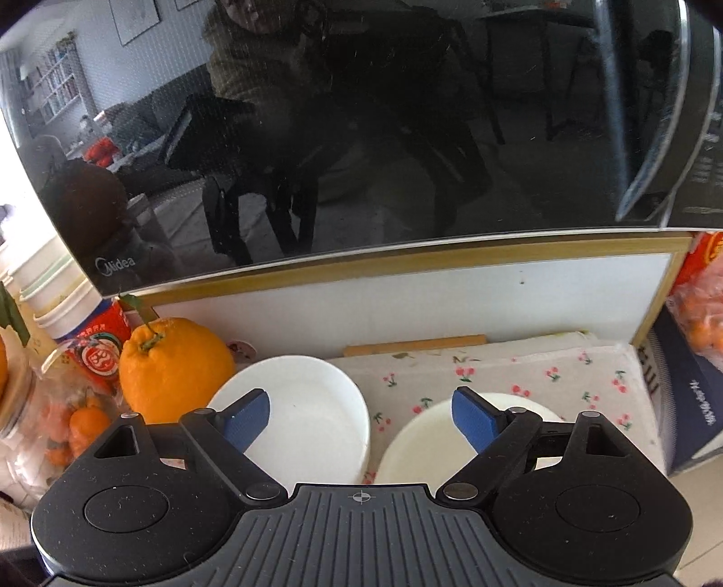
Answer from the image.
Operator: What's nearer the camera in this picture, the cream plate at [424, 438] or pixel [77, 329]?
[1] the cream plate at [424, 438]
[2] pixel [77, 329]
Robot: 1
Operator: Could you work out the distance between the cream plate at [424, 438] and pixel [591, 324]?
[1] 187 millimeters
[2] 381 millimeters
Robot: 1
Operator: From the camera's viewpoint, is the black Midea microwave at [361, 135] closer in than pixel [591, 324]?
[1] No
[2] Yes
Robot: 2
Operator: How much distance separates the camera from pixel [524, 142]?
[1] 77 millimeters
[2] 119 millimeters
Robot: 2
Operator: What distance is pixel [483, 323] from the camera at?
[1] 250 millimeters
[2] 492 millimeters
Robot: 1
Operator: Depth-wise, which is further back, pixel [430, 172] or pixel [502, 279]?
[1] pixel [430, 172]
[2] pixel [502, 279]
Robot: 2
Operator: Any idea how far the black Midea microwave at [361, 135] is from pixel [524, 142]?
[1] 105 millimeters
[2] 46 millimeters
[3] 70 millimeters
[4] 31 millimeters
Robot: 3
